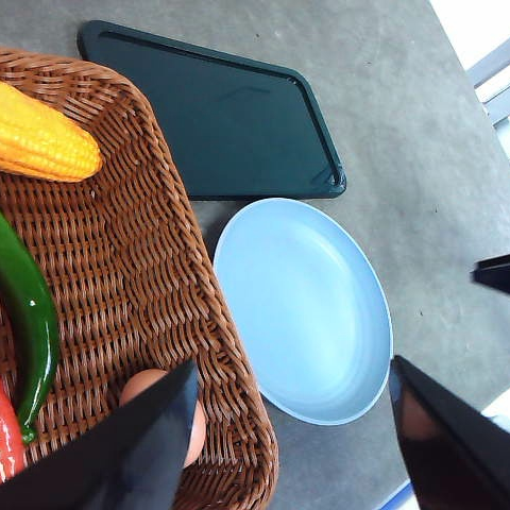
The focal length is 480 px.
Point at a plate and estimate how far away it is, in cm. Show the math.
Pixel: (300, 284)
Edges: (268, 198), (351, 420)
Span in the image = sqrt((351 - 268)^2 + (420 - 198)^2) = 237 px
True span ≈ 20.5 cm
Distance = focal length * true span / span in the image = 480 * 20.5 / 237 = 41.5 cm
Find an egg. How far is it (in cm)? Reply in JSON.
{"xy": [141, 377], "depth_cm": 28.3}
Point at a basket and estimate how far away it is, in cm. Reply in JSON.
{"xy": [113, 239], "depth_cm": 33.0}
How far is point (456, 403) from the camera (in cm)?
9.9
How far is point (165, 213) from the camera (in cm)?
31.9
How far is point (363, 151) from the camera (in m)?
0.627
